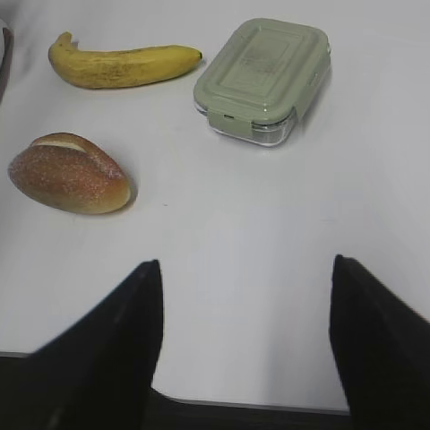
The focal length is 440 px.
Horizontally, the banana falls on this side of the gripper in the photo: left
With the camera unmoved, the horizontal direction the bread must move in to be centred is right.
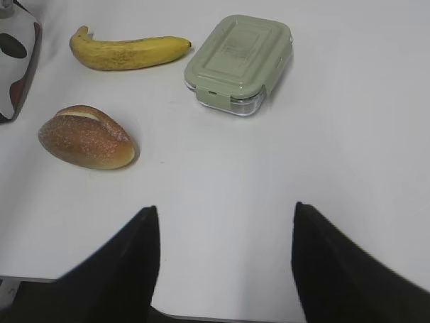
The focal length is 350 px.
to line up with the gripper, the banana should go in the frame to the right.
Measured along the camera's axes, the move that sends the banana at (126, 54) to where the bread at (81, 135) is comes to 1 inch left, 5 inches down and 5 inches back.
